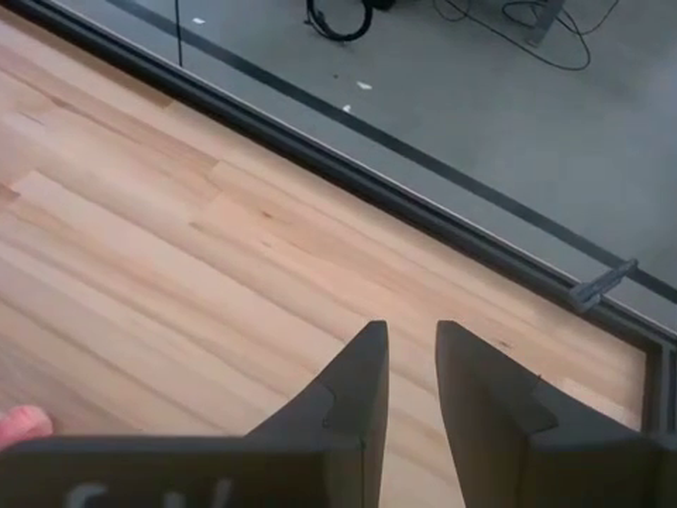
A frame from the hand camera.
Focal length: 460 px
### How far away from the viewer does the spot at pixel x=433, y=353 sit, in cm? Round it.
About 35 centimeters from the camera.

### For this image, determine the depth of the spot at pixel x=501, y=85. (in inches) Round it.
The spot at pixel x=501, y=85 sits about 83 inches away.

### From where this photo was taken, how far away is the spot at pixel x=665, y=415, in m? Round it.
Maybe 0.34 meters.

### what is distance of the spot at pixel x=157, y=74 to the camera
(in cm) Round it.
I'd say 44 centimeters.

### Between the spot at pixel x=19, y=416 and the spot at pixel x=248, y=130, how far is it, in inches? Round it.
Approximately 11 inches.

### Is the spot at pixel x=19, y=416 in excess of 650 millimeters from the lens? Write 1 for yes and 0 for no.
0

